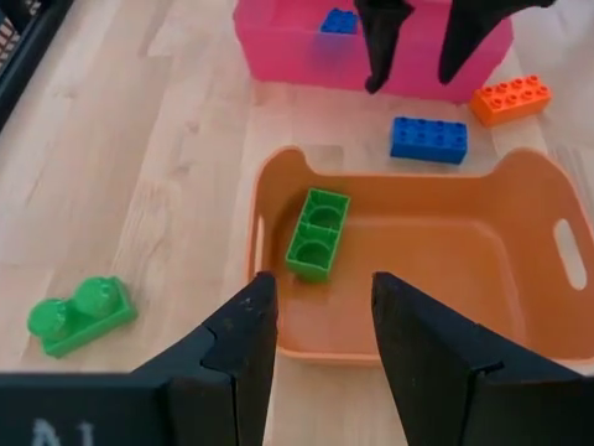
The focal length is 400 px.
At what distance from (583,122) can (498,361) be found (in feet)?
1.38

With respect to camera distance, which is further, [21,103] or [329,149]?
[21,103]

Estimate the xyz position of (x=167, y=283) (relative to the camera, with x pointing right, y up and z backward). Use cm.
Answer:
(-10.1, -4.7, -31.0)

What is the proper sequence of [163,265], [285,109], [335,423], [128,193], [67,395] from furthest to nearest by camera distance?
1. [285,109]
2. [128,193]
3. [163,265]
4. [335,423]
5. [67,395]

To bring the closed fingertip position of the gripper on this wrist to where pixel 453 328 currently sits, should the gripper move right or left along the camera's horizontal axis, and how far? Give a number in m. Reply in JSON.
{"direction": "right", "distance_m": 0.021}

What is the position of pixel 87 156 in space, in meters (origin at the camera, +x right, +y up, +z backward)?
(-0.201, 0.063, -0.377)

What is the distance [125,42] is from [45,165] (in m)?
0.18

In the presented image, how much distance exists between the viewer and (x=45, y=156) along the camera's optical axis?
377 millimetres

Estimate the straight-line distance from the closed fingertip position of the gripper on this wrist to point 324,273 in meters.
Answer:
0.17

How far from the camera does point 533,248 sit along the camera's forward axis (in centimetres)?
28.3

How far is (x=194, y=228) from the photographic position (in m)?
0.34

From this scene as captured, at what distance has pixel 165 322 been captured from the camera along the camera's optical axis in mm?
294

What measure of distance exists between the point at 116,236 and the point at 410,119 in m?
0.28

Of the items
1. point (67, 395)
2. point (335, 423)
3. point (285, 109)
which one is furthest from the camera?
point (285, 109)

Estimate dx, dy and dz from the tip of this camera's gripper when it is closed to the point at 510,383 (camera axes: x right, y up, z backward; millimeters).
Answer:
(20, 0, 58)

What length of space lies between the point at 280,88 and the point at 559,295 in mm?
307

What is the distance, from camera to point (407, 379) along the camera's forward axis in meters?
0.08

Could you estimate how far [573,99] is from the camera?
1.314 feet

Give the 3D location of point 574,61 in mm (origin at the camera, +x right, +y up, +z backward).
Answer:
(294, 171, -429)

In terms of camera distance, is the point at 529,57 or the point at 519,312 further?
the point at 529,57

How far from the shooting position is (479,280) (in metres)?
0.30

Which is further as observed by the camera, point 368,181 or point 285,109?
point 285,109

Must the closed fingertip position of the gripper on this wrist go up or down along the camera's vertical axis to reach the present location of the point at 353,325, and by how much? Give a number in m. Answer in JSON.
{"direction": "down", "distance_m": 0.053}

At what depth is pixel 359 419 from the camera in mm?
259

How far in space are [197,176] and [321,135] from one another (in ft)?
0.40

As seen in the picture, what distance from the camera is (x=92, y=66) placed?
44.2 cm

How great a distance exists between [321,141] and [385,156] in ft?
0.20
